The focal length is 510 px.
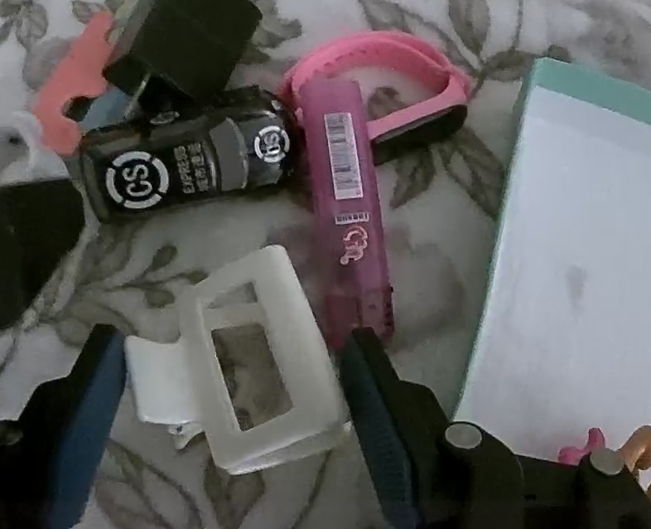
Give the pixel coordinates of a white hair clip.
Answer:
(260, 366)

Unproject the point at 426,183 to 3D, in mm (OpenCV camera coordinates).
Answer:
(36, -27, 173)

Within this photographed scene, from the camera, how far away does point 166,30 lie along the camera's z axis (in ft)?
0.498

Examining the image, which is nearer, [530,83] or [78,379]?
[78,379]

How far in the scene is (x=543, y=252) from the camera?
0.161m

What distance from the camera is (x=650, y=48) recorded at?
192 millimetres

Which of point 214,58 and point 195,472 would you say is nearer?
point 195,472

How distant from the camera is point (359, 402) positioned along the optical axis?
103 mm

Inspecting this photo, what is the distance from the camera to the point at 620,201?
0.166m

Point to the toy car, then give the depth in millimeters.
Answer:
(190, 162), 144 millimeters

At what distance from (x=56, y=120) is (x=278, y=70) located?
0.088 meters

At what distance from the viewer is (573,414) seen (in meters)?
0.143

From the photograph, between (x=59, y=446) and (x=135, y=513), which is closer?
(x=59, y=446)

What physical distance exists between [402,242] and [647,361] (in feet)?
0.321

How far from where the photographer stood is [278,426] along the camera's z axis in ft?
0.358

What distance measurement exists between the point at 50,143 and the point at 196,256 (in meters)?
0.068

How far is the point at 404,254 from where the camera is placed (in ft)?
0.540

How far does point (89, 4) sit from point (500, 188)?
206mm

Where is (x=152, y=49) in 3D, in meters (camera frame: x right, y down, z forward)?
(-0.055, -0.070, 0.149)
